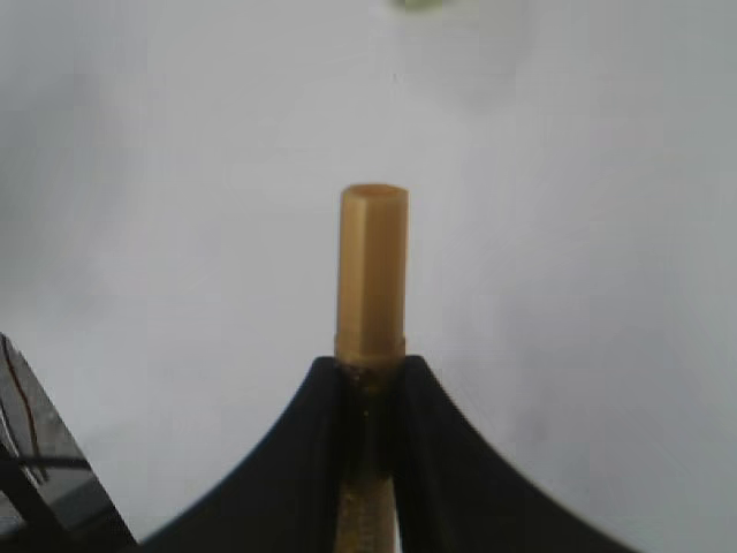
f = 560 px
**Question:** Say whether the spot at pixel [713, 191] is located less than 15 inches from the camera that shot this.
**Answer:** yes

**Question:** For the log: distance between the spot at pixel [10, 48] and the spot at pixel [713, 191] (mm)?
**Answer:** 390

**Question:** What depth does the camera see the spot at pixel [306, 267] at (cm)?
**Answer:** 27.3

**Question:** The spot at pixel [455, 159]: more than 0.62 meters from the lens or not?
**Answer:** no

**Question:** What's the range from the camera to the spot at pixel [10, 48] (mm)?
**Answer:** 350

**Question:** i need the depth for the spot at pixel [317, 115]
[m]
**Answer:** 0.275

